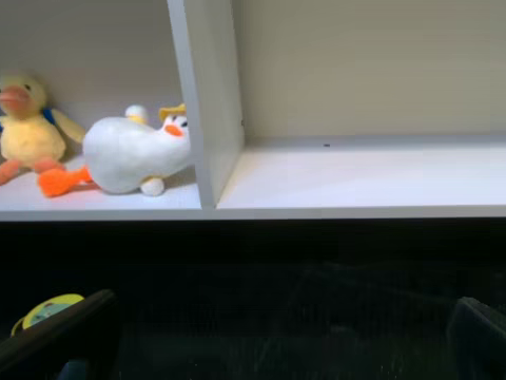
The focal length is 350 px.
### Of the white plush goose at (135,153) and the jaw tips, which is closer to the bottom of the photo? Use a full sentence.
The jaw tips are nearer the bottom of the photo than the white plush goose at (135,153).

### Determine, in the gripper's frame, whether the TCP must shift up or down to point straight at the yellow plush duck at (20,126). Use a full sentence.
To aim directly at the yellow plush duck at (20,126), the end effector must shift, in its own frame, down.

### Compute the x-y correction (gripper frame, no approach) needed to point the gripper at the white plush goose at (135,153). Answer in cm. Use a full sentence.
To center the white plush goose at (135,153) on the tool axis, the gripper moves 14.4cm left and 4.6cm down.

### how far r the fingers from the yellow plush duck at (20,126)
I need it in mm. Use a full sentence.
The yellow plush duck at (20,126) is located 441mm from the end effector's fingertips.

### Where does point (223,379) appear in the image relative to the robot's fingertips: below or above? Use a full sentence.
Point (223,379) appears below the robot's fingertips in the image.

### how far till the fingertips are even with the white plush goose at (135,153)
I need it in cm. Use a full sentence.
Along the tool axis, the white plush goose at (135,153) sits beyond the tool tip by 22.4cm.

